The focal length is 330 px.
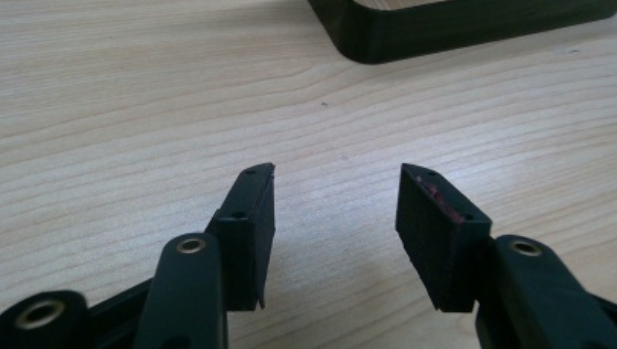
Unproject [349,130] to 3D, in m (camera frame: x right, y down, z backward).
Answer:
(0.018, -0.020, -0.149)

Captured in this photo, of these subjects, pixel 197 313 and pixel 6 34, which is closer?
pixel 197 313

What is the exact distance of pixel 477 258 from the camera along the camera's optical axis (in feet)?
0.236

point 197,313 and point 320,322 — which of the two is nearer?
point 197,313

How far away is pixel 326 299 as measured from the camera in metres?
0.111

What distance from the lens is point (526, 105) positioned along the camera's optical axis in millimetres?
165

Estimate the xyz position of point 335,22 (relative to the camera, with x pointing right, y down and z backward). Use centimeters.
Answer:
(1.4, -7.8, -16.8)

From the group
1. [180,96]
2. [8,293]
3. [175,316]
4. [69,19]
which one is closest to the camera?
[175,316]

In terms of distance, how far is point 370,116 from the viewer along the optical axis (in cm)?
15.4

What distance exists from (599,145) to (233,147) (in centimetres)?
16.8

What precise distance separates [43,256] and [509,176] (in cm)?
18.1

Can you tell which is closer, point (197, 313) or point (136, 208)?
point (197, 313)

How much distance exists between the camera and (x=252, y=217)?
0.073 meters

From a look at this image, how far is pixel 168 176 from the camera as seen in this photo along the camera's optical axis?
0.427ft

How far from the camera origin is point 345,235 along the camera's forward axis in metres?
0.123

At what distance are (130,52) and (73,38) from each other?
3.1 cm

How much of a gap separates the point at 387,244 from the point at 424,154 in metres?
0.046

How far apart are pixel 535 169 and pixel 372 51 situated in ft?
0.301

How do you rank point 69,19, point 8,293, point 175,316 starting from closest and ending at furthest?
1. point 175,316
2. point 8,293
3. point 69,19

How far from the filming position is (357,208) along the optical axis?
5.08 inches

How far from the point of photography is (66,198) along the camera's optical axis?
4.80 inches

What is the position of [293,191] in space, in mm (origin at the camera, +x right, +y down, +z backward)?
(-6, 7, -131)

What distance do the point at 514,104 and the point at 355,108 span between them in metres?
0.081
